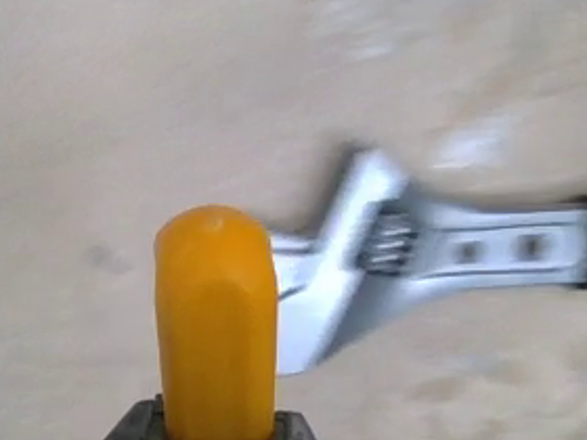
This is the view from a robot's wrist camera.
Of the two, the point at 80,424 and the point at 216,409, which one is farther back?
the point at 80,424

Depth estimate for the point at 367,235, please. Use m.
0.245 m

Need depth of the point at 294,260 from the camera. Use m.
0.240 m

